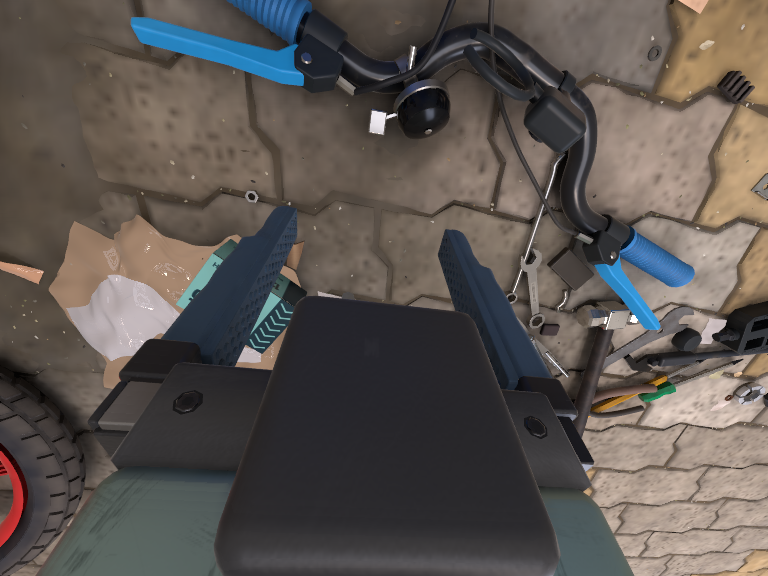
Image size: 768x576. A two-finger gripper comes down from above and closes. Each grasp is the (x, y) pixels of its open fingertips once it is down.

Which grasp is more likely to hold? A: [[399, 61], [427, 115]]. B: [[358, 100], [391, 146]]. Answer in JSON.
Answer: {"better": "B", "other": "finger_hits_object"}

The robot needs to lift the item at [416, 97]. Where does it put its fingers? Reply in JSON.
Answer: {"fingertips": [[386, 160], [391, 59]]}

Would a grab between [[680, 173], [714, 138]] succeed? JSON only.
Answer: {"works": false, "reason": "misses"}

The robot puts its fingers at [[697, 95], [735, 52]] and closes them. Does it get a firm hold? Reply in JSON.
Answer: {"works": false, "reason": "misses"}

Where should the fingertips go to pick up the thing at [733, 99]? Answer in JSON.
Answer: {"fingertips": [[714, 107], [749, 66]]}

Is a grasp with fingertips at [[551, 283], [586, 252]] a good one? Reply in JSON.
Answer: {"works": true}

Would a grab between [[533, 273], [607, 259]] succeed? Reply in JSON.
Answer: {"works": false, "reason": "slips"}

